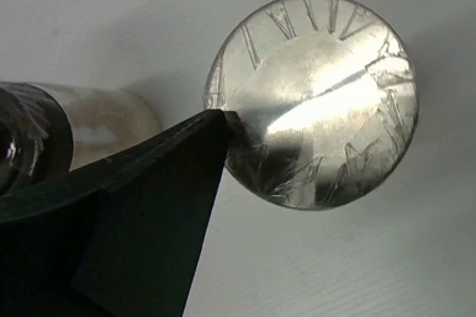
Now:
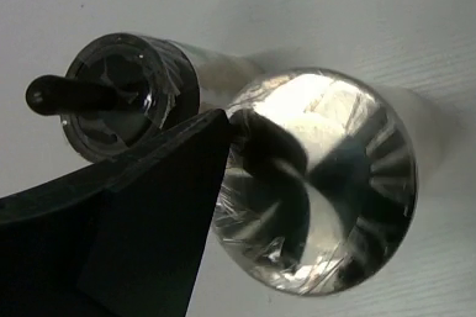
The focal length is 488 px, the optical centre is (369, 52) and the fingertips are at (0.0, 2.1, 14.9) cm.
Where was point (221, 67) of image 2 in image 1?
[95, 101]
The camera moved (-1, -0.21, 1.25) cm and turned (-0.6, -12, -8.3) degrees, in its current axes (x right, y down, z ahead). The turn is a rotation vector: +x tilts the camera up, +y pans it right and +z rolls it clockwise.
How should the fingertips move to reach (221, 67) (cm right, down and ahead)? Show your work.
Match in image 1: (95, 101)
Lens distortion: small
With the camera's turn undone = (95, 101) rotated by (0.6, 12, 8.3) degrees = (213, 62)
Disparity in x = 213 - 221 = -8 px, too small to triangulate
Depth by eye ~ 26.8 cm
Right of the camera = (x - centre x) * depth / focal length = (221 - 369) * 26.8 / 488 = -8.1 cm
Down from the camera = (y - centre y) * depth / focal length = (67 - 52) * 26.8 / 488 = 0.8 cm
From the fingertips = (right, down, depth) - fingertips = (-8.1, 0.8, 26.8) - (0.0, 2.1, 14.9) = (-8.1, -1.3, 11.9) cm
If I closed now, would that point be between the fingertips? no
